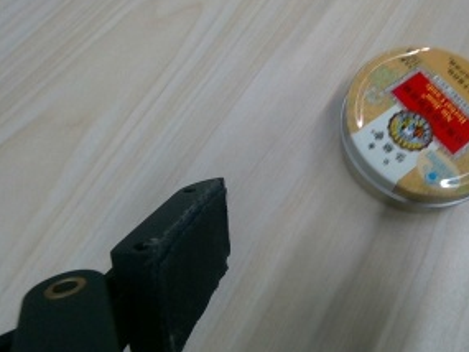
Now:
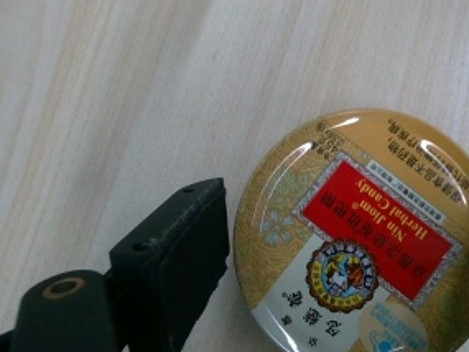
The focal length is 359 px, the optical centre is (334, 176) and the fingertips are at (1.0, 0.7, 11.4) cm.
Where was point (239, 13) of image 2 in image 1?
[357, 2]
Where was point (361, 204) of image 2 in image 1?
[427, 96]
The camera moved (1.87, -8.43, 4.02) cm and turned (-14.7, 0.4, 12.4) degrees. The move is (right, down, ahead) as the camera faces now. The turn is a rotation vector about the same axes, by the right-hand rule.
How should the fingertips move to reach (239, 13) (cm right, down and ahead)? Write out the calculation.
In image 1: (357, 2)
Lens distortion: small
Corrected for the turn = (357, 2) rotated by (14.7, -0.4, -12.4) degrees = (302, -131)
Disparity in y = -131 - 13 = -144 px
Pixels from centre = -131 - 176 = -307 px
Depth = (focal length * move down - pixels from centre * move ahead) / disparity = (359 * (-8.43) - (-307) * 4.02) / (-144) = (-3026.37 - (-1234.14)) / (-144) = -1792.23 / (-144) = 12.4 cm
Right of the camera = (x - centre x) * depth / focal length = (239 - 334) * 12.4 / 359 = -3.3 cm
Down from the camera = (y - centre y) * depth / focal length = (13 - 176) * 12.4 / 359 = -5.6 cm
From the fingertips = (right, down, depth) - fingertips = (-3.3, -5.6, 12.4) - (1.0, 0.7, 11.4) = (-4.3, -6.3, 1.0) cm
If I closed now, would that point be between the fingertips? no
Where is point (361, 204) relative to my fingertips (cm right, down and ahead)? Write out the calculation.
In image 1: (427, 96)
Lens distortion: small
Corrected for the turn = (427, 96) rotated by (14.7, -0.4, -12.4) degrees = (402, -29)
Disparity in y = -29 - 204 = -233 px
Pixels from centre = -29 - 176 = -205 px
Depth = (focal length * move down - pixels from centre * move ahead) / disparity = (359 * (-8.43) - (-205) * 4.02) / (-233) = (-3026.37 - (-824.1)) / (-233) = -2202.27 / (-233) = 9.5 cm
Right of the camera = (x - centre x) * depth / focal length = (361 - 334) * 9.5 / 359 = 0.7 cm
Down from the camera = (y - centre y) * depth / focal length = (204 - 176) * 9.5 / 359 = 0.7 cm
From the fingertips = (right, down, depth) - fingertips = (0.7, 0.7, 9.5) - (1.0, 0.7, 11.4) = (-0.3, 0.0, -1.9) cm
If I closed now, would that point be between the fingertips? yes
